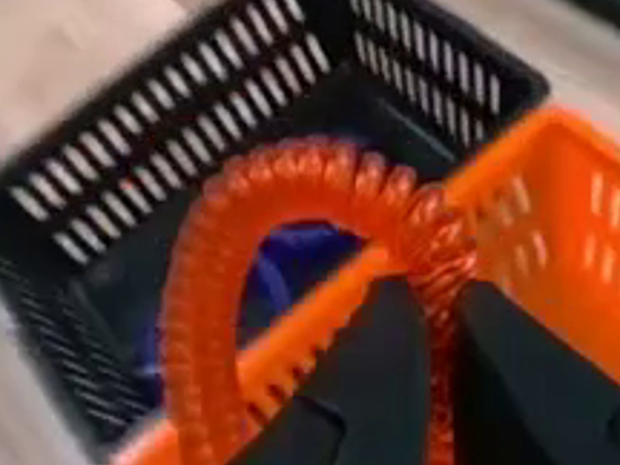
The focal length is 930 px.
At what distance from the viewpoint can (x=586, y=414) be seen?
72 mm

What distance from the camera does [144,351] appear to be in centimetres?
30.1

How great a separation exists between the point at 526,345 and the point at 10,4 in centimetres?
39.6

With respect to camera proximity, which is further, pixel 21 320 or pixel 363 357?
pixel 21 320

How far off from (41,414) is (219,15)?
0.460 feet

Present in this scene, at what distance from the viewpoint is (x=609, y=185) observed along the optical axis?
0.233 m

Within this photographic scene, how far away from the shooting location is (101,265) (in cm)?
32.4

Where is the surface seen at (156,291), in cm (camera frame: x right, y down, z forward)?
(-5.0, 1.9, 31.3)

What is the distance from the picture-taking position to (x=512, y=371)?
80mm

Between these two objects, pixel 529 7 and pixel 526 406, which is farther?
pixel 529 7

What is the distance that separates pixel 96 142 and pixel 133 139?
15 millimetres

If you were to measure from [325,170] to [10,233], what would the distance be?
21.3 cm

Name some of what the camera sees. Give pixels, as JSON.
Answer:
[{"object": "spring keychain", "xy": [282, 259]}]

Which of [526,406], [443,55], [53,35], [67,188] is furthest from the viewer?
[53,35]

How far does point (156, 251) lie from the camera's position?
321mm

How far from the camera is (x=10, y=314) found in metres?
0.265

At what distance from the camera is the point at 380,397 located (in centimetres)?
7.5

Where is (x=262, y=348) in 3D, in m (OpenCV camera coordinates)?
(-0.011, 0.028, 0.229)
